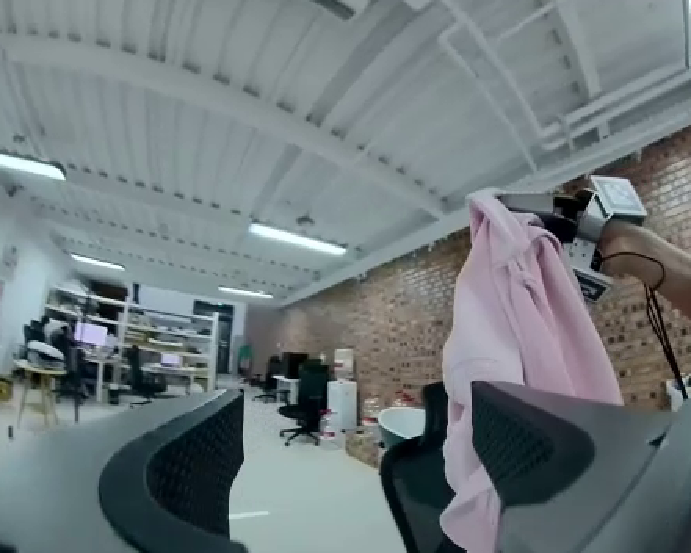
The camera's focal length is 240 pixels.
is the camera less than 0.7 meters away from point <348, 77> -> nope
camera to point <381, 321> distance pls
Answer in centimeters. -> 308 centimeters
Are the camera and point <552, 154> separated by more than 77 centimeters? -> yep
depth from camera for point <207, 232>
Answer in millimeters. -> 3433 millimeters
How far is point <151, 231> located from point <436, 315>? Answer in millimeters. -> 4478 millimeters
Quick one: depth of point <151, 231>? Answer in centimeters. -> 334 centimeters
